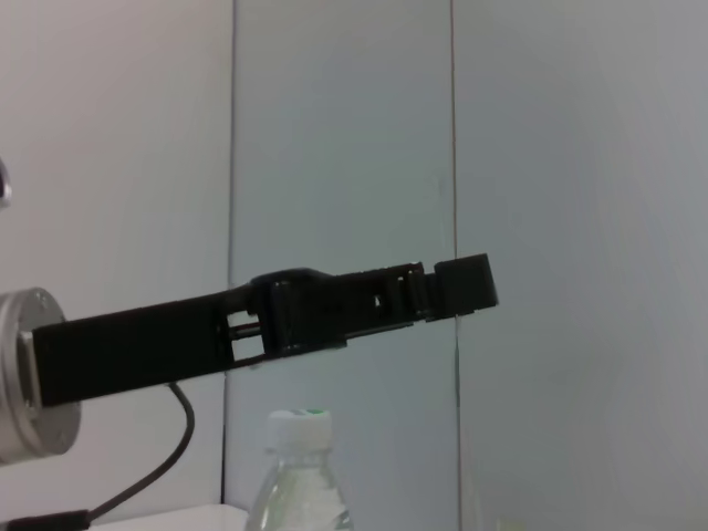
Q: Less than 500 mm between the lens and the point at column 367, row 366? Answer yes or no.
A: No.
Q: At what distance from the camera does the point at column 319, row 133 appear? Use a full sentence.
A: The camera is separated from the point at column 319, row 133 by 792 mm.
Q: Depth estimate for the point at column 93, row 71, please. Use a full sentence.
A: The range from the camera to the point at column 93, row 71 is 816 mm.
